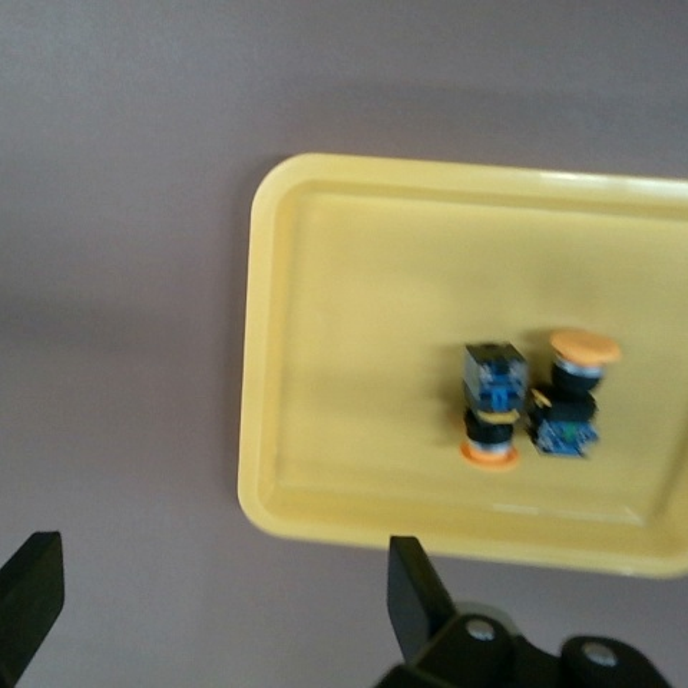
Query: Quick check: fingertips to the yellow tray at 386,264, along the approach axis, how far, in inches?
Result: approximately 8.0 in
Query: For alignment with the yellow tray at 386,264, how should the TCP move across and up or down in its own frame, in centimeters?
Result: right: 8.9 cm, up: 8.9 cm
